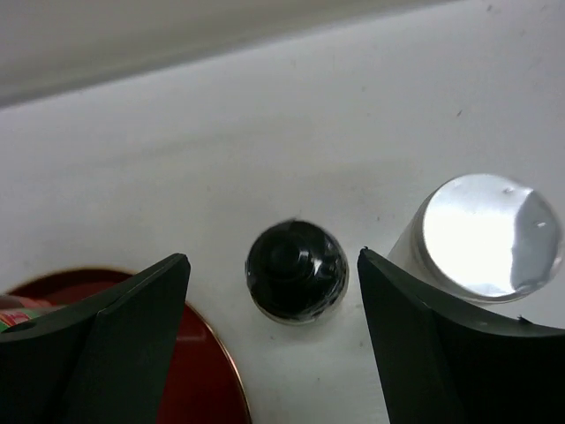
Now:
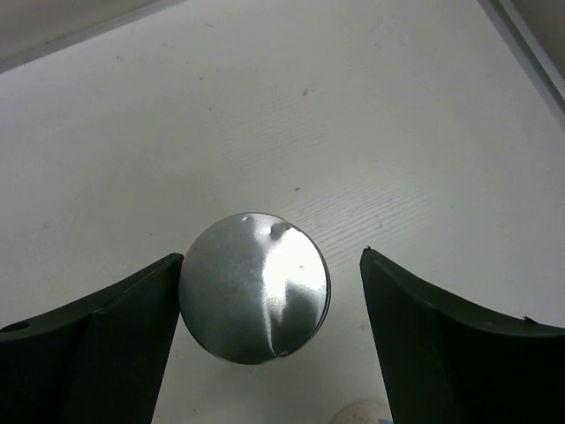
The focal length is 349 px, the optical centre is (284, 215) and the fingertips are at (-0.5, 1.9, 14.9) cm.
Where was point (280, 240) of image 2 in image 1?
[517, 199]
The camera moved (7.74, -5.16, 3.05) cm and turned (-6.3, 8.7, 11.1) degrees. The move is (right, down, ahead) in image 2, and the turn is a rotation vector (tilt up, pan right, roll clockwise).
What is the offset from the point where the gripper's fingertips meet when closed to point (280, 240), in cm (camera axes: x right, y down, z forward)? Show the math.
Match in image 1: (517, 199)
Lens distortion: small
With the camera's turn undone = (517, 199) rotated by (6.3, -8.7, -11.1) degrees = (440, 126)
Parallax in x = 440 - 280 = 160 px
Pixels from centre = 440 - 284 = 156 px
Depth = (focal length * move right - pixels from centre * move ahead) / parallax = (349 * 7.74 - 156 * 3.05) / 160 = (2701.26 - 475.8) / 160 = 2225.46 / 160 = 13.9 cm
Right of the camera = (x - centre x) * depth / focal length = (280 - 284) * 13.9 / 349 = -0.2 cm
Down from the camera = (y - centre y) * depth / focal length = (240 - 215) * 13.9 / 349 = 1.0 cm
From the fingertips = (right, down, depth) - fingertips = (-0.2, 1.0, 13.9) - (-0.5, 1.9, 14.9) = (0.3, -0.9, -1.0) cm
Between the fingers? maybe
